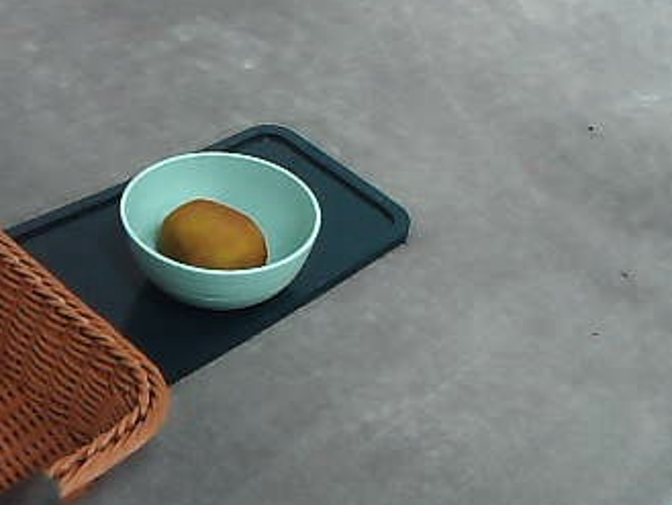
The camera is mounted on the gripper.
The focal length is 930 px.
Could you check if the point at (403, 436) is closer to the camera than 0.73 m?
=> Yes.
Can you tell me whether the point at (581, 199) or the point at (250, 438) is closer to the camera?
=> point at (250, 438)
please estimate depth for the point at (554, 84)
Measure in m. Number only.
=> 0.869
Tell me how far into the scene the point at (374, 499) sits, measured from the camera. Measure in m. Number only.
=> 0.497
